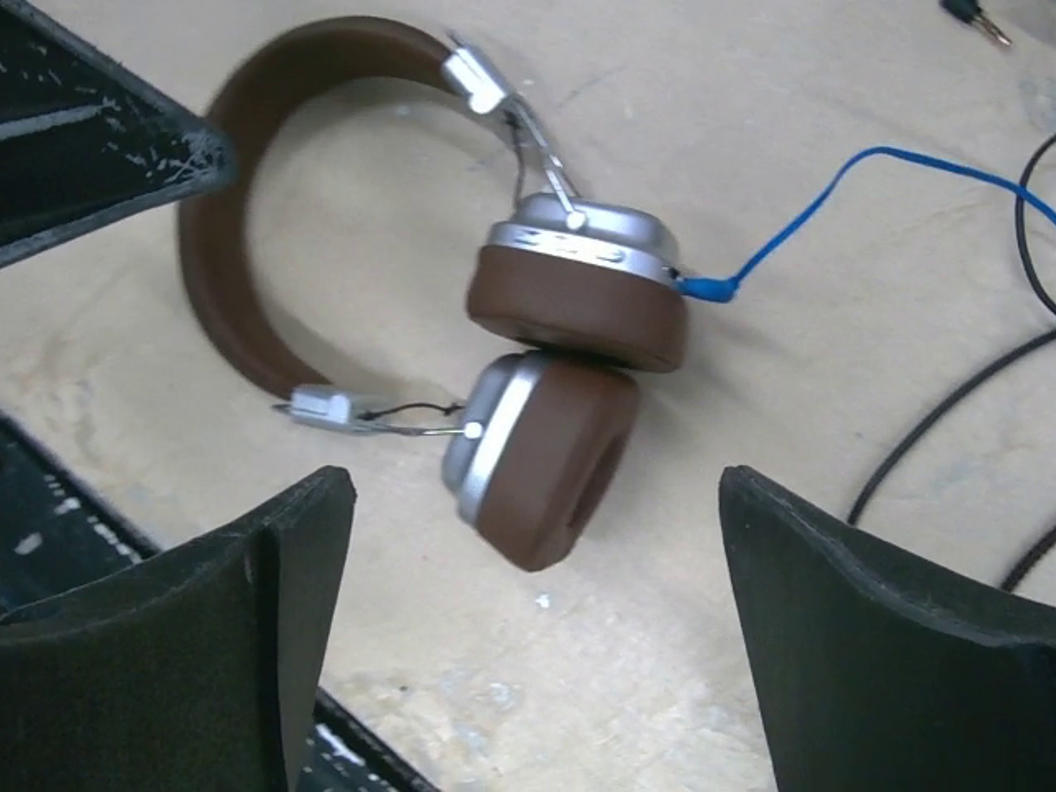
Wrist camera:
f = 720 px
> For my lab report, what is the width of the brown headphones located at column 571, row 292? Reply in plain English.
Best guess: 14.2 cm.
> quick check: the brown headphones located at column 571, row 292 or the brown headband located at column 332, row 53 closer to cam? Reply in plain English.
Should be the brown headphones.
